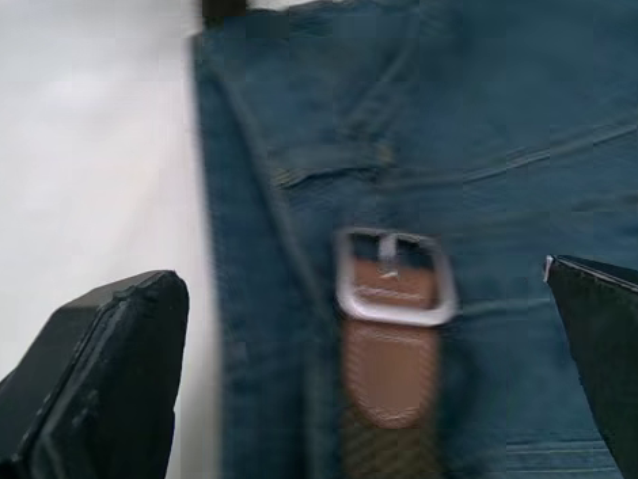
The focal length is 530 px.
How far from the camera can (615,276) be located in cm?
8.2

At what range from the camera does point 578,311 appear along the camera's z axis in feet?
0.30

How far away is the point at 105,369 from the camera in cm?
6.6

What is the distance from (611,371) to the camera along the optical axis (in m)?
0.08

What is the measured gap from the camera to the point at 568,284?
95 millimetres

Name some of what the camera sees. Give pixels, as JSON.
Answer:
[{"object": "buckle", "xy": [392, 277]}]

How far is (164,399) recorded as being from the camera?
86 mm
